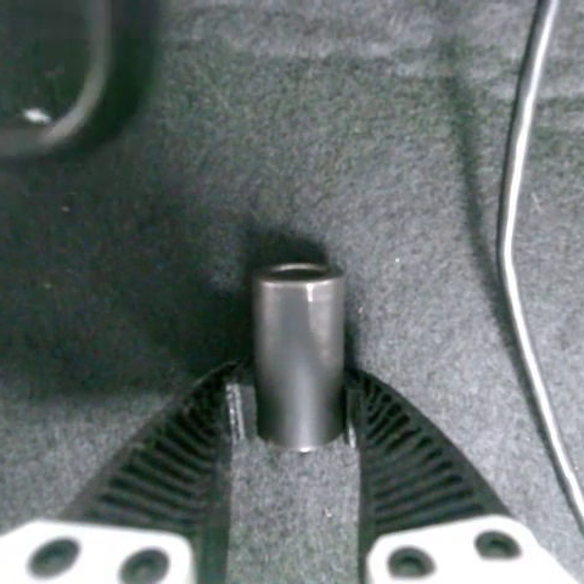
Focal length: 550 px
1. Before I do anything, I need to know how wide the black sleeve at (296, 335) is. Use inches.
around 0.7 inches
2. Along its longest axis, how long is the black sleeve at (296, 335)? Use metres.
around 0.038 metres
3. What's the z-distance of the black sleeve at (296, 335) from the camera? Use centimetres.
around 10.7 centimetres
